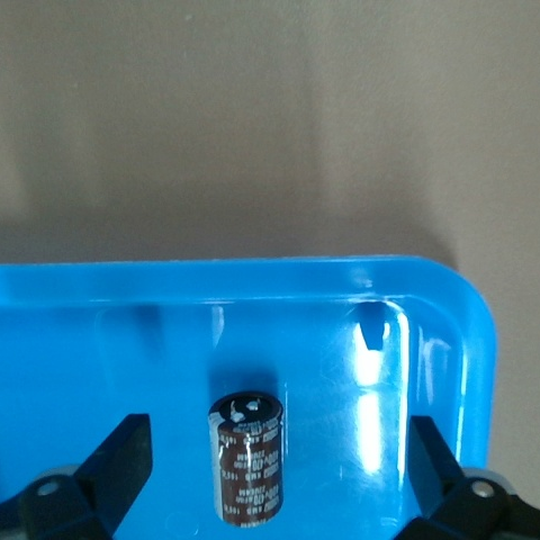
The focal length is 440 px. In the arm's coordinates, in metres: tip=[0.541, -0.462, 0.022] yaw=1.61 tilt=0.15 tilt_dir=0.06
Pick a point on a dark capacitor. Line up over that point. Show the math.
Dark capacitor: at (249, 459)
Where the gripper would land: (281, 428)
Gap right in the image ≈ -0.012 m
Gap up in the image ≈ -0.009 m
Image right, in the arm's axes = (cos(yaw), sin(yaw)) = (cos(1.61), sin(1.61)) = (-0.039, 0.999)
Image up, in the arm's axes = (-sin(yaw), cos(yaw)) = (-0.999, -0.039)
Move = gap right × image right + gap up × image up = -0.012 × (-0.039, 0.999) + (-0.009) × (-0.999, -0.039) = (0.009, -0.012) m
Target = tip + move = (0.541, -0.462) + (0.009, -0.012) = (0.550, -0.474) m
Distance to move = √(0.009² + (-0.012)²) = 0.015 m
Lined up already (within 0.02 m)? 0.015 < 0.02, so yes
